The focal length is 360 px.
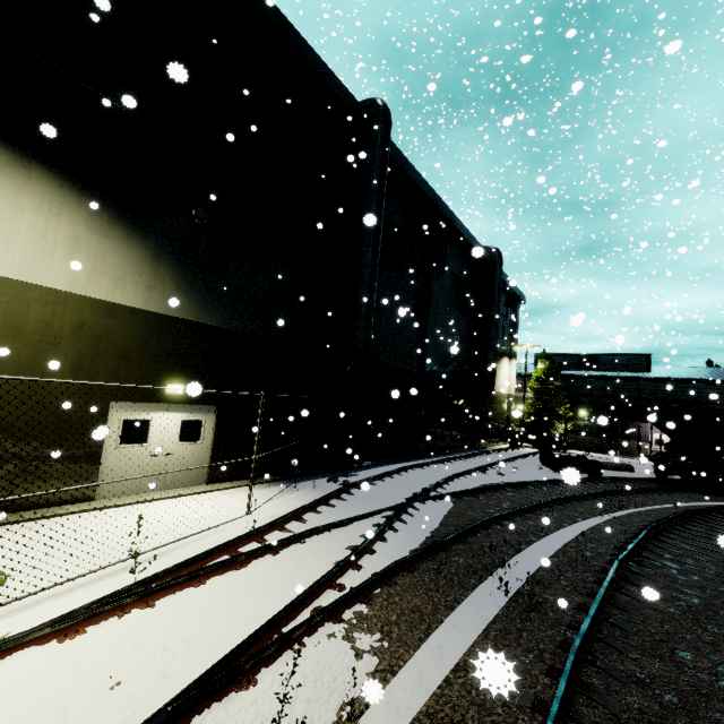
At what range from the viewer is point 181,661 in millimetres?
4023

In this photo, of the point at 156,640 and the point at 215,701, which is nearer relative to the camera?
the point at 215,701

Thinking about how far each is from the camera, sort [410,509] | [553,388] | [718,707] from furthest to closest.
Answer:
[553,388] > [410,509] > [718,707]

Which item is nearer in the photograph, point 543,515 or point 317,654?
point 317,654

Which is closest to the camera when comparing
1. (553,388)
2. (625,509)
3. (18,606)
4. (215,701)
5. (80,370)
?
(215,701)

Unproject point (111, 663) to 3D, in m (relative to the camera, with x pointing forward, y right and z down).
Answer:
(3.92, -2.71, 3.26)

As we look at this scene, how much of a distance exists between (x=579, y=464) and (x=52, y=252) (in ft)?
82.4

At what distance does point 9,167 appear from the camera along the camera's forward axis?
7680mm

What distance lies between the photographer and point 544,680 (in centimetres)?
431

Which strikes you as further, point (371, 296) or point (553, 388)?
point (553, 388)

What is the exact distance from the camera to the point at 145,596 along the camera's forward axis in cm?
500

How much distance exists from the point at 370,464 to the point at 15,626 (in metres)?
14.2

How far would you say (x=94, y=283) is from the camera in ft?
29.3

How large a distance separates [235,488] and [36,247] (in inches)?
322

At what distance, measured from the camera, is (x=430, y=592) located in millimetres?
6184

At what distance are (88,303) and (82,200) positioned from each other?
96.5 inches

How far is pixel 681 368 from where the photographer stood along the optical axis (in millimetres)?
40312

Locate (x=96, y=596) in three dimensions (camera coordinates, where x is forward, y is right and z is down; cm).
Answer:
(504, -369, 326)

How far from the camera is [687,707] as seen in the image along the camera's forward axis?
414 centimetres

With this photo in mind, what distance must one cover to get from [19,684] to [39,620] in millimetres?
1133

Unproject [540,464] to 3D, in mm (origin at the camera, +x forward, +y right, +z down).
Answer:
(24125, 11874, 6823)

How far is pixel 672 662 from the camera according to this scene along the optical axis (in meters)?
4.91

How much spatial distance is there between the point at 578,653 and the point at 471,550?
3430 millimetres
